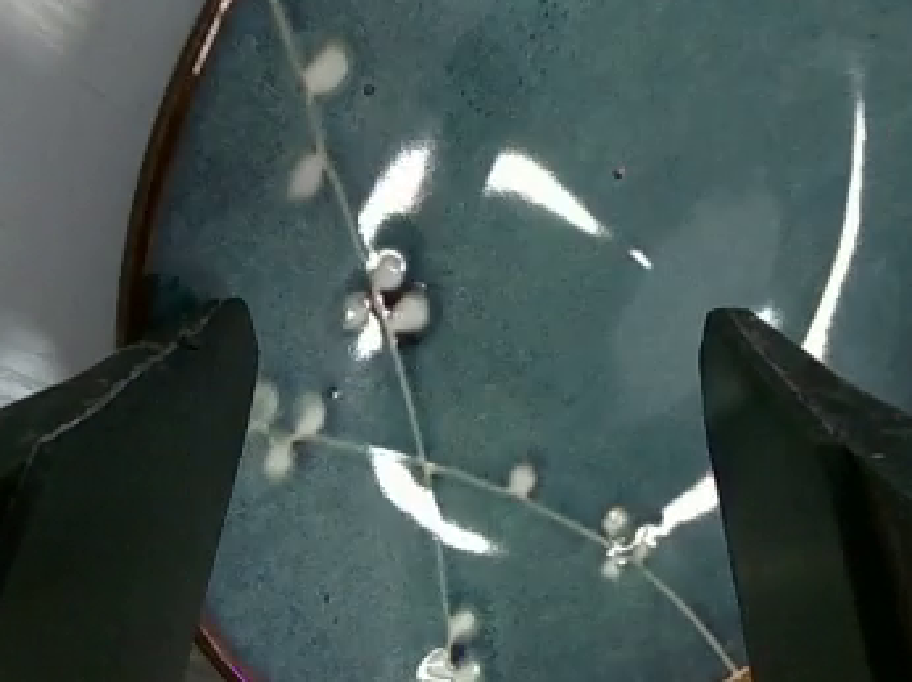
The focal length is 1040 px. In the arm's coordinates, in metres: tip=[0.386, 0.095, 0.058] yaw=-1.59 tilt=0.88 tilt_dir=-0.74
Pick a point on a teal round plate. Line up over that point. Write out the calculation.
Teal round plate: pixel (628, 30)
Where the gripper would land: (358, 274)
Error right in the image: about 0.059 m
Error up in the image: about 0.037 m
Image right, in the arm's axes = (cos(yaw), sin(yaw)) = (cos(-1.59), sin(-1.59)) = (-0.019, -1.000)
Image up, in the arm's axes = (-sin(yaw), cos(yaw)) = (1.000, -0.019)
Move = error right * image right + error up * image up = 0.059 * (-0.019, -1.000) + 0.037 * (1.000, -0.019) = (0.036, -0.060) m
Goal = tip + move = (0.386, 0.095) + (0.036, -0.060) = (0.422, 0.035) m
Length of the move = sqrt(0.036^2 + (-0.060)^2) = 0.070 m
Lined up to begin with (within 0.02 m)? 0.070 >= 0.02, so no
